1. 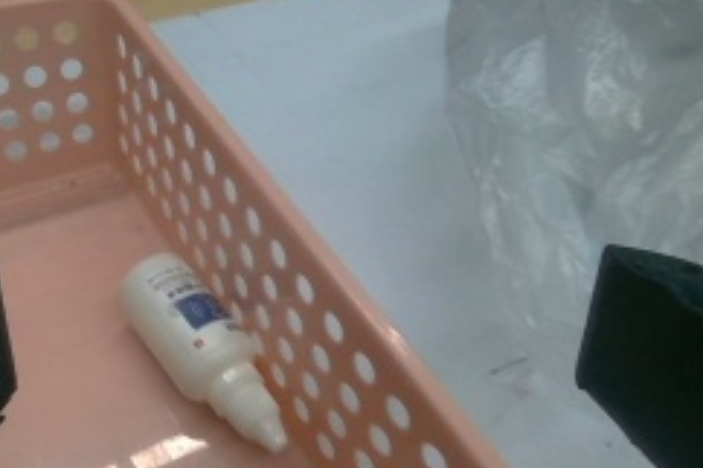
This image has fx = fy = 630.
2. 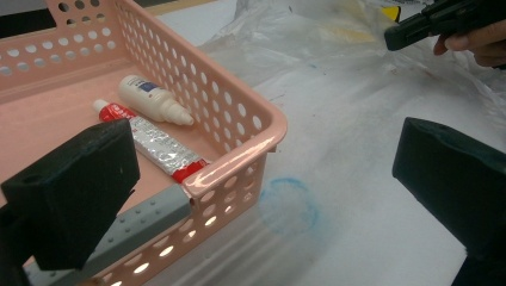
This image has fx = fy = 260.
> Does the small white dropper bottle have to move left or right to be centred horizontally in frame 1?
right
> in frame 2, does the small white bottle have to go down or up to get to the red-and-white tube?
down
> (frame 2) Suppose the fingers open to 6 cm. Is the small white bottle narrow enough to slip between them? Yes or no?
Yes
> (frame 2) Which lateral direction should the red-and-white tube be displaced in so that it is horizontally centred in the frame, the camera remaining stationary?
right
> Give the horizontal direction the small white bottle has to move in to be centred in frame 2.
right
